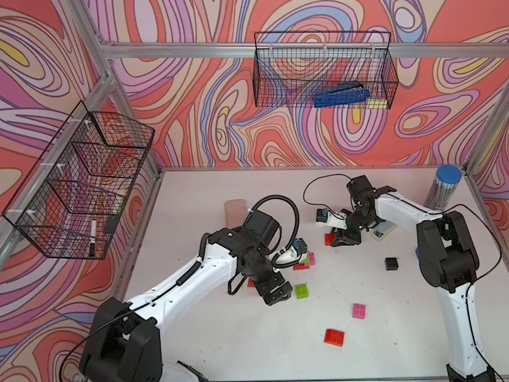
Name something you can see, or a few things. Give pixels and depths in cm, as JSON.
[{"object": "magenta lego brick", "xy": [359, 311], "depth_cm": 87.3}, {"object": "red lego brick", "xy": [337, 338], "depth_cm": 83.1}]
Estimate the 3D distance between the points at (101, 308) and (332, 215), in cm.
60.2
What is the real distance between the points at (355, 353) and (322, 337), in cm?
9.0
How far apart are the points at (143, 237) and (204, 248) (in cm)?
59.2
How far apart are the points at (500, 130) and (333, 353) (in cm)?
88.6
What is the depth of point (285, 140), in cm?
118.0
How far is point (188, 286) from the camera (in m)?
0.498
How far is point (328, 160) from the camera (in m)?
1.248
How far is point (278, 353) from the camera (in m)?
0.830
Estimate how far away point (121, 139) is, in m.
1.007
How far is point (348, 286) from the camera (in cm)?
93.3
